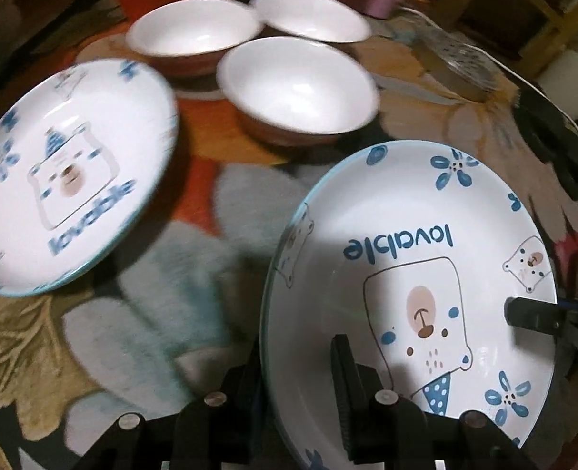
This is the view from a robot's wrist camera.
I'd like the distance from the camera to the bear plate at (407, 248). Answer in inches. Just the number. 5.6
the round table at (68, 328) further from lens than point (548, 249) no
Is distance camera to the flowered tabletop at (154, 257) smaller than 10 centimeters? no
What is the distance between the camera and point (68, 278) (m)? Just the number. 0.118
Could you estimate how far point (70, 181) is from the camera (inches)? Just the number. 6.4
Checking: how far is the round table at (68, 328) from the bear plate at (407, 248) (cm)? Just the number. 20.7
